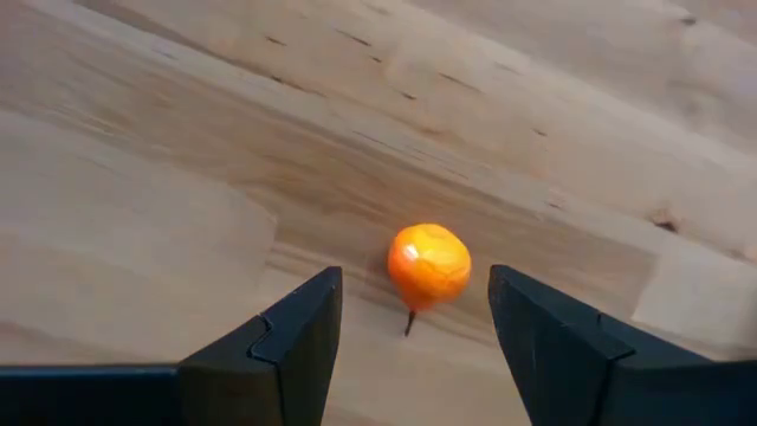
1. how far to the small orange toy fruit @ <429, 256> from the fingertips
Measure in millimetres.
36 mm
